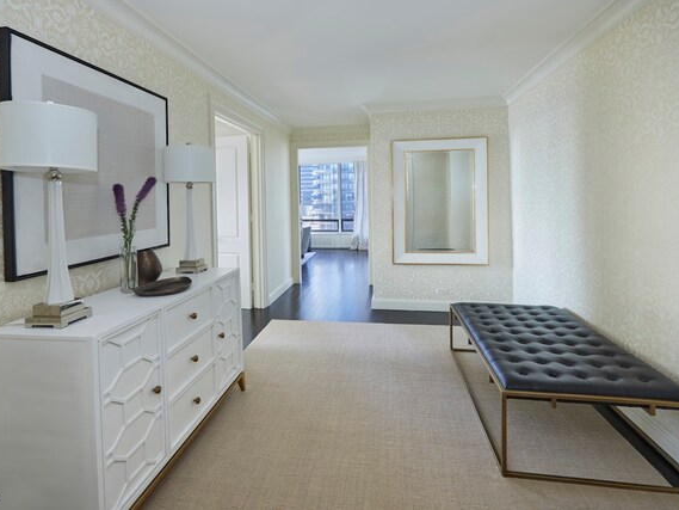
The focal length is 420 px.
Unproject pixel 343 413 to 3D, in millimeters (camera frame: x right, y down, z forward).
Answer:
(19, 963, 2560)

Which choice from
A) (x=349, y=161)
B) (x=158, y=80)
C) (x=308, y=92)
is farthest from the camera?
(x=349, y=161)

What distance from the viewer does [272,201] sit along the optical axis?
5.43 meters

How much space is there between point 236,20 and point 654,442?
10.9ft

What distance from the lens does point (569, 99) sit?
10.4 feet

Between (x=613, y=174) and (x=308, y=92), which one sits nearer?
(x=613, y=174)

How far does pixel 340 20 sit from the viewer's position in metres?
2.63

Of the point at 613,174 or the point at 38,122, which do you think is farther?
the point at 613,174

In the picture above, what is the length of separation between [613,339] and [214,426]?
8.09ft

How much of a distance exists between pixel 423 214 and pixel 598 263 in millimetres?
2360

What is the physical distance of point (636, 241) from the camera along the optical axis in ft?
7.83

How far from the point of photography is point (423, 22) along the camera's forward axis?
106 inches

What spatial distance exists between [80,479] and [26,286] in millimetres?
817

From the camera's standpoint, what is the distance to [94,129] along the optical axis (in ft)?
4.98

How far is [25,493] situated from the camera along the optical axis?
4.76 ft

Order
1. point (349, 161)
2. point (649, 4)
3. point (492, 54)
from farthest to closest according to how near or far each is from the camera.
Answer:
1. point (349, 161)
2. point (492, 54)
3. point (649, 4)

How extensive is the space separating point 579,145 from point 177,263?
295cm

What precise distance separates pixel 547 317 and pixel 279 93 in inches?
126

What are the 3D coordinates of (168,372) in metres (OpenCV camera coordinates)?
(-0.77, 0.53, 1.89)

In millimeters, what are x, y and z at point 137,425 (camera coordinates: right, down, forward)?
(-806, 681, 1659)

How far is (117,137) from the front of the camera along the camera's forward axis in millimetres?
2247

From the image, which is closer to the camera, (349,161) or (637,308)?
(637,308)

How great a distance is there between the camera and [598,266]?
2823mm
